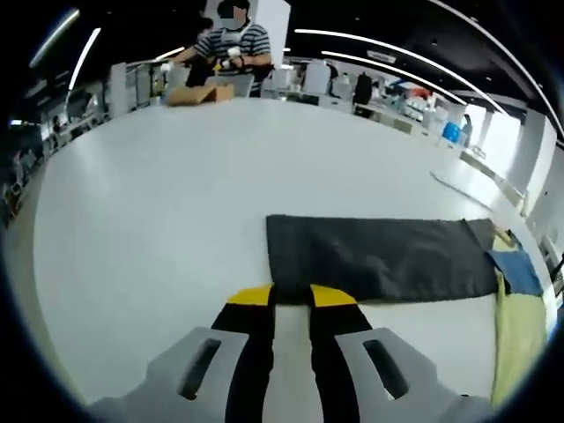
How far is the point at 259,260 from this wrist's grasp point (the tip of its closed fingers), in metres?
0.045

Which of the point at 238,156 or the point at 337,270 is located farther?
the point at 238,156

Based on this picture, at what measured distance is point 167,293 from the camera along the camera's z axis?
0.381ft

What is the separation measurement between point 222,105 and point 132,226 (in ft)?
2.473

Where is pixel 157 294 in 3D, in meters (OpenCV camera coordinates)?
(-0.108, 0.070, 0.112)

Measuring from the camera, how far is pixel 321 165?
31.2cm

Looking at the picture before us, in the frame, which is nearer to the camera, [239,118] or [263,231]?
[263,231]

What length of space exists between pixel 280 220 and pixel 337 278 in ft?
0.279

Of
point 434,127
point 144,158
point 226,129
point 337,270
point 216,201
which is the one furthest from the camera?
point 434,127

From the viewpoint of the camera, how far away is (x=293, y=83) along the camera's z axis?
6.929ft

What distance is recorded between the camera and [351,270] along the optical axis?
0.504 feet

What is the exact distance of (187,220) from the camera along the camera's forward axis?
188mm

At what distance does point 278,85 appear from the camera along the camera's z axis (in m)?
2.191

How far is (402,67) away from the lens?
148.55 inches

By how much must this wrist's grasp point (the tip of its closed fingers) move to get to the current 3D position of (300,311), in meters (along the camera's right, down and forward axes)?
(0.011, 0.027, 0.001)

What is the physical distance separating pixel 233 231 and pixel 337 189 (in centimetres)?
15.0

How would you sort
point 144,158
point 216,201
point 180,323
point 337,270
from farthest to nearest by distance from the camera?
point 144,158 > point 216,201 > point 337,270 > point 180,323

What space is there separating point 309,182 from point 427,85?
6.656 metres

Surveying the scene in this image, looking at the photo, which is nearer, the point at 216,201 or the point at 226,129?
the point at 216,201

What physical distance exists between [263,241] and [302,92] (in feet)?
7.806

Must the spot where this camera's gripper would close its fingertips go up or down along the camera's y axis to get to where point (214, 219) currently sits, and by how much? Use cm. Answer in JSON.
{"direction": "up", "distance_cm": 3.8}

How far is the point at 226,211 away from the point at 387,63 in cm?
663.5

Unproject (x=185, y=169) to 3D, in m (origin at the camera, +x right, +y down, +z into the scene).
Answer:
(-0.174, -0.064, 0.273)

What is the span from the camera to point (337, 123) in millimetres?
601

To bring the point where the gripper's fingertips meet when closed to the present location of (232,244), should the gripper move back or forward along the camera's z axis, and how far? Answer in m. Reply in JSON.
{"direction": "forward", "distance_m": 0.047}

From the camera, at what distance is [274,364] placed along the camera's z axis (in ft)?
0.294

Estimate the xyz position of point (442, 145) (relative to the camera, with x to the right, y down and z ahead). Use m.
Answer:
(1.861, -0.760, 1.615)
